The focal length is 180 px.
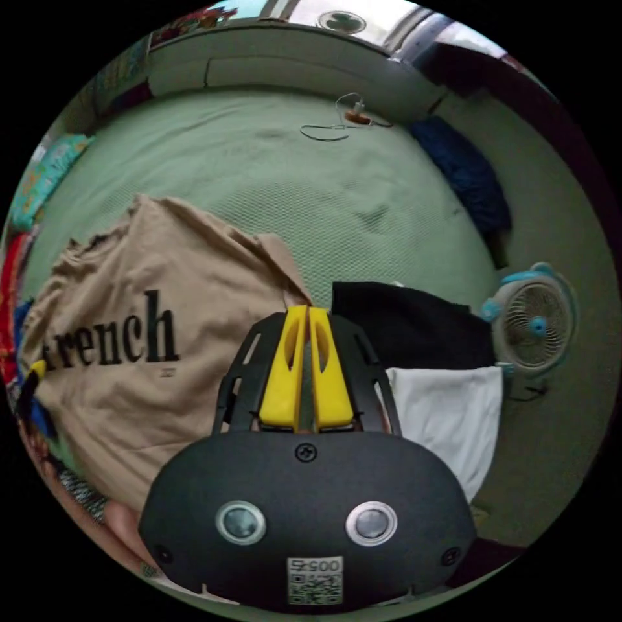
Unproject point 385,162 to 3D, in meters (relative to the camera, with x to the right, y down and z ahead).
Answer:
(0.235, -0.491, 0.436)

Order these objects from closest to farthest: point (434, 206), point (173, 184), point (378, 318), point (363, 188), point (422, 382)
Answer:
point (422, 382), point (378, 318), point (173, 184), point (363, 188), point (434, 206)

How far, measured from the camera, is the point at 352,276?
0.931ft

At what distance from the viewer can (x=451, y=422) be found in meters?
0.134

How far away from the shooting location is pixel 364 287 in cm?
17.3

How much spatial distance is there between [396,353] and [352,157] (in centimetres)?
54.8

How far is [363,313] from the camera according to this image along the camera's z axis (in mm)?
170

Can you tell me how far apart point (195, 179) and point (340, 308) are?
39.2 centimetres

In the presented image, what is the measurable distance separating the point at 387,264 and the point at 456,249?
315mm

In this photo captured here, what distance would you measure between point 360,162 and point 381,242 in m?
0.299

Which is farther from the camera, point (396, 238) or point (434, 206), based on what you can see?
point (434, 206)

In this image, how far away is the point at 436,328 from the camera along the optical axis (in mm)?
159

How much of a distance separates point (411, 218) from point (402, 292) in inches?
13.52

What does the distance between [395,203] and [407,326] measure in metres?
0.382

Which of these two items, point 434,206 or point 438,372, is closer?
point 438,372

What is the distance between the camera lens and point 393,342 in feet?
0.501

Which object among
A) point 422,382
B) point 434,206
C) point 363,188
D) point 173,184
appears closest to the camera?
point 422,382

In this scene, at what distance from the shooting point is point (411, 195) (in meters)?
0.415

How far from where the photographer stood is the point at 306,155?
1.162ft

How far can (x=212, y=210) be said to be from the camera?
25.4 cm

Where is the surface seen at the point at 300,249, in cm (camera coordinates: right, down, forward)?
(-2.0, -10.3, 27.5)

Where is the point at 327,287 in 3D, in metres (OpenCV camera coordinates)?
(0.021, -0.041, 0.269)

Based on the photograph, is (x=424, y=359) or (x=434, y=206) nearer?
(x=424, y=359)
